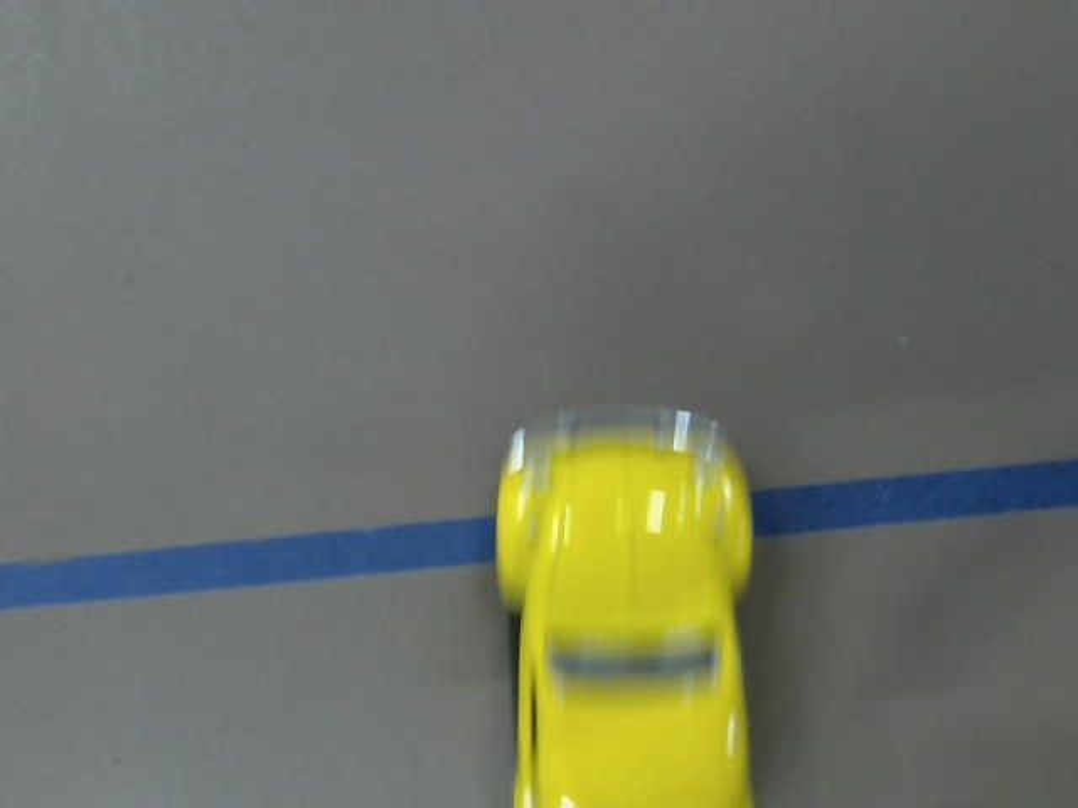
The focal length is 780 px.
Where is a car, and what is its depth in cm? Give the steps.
Pixel: (624, 504)
Endpoints: (507, 607), (733, 607)
Size in pixels = 733 − 507 = 226 px
Real size ≈ 4.2 cm
Distance from the camera = focal length × real size ÷ size in pixels = 780 × 4.2 ÷ 226 = 14.5 cm
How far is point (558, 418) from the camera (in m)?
0.167
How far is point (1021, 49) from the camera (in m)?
0.163
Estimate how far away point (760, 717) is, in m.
0.168
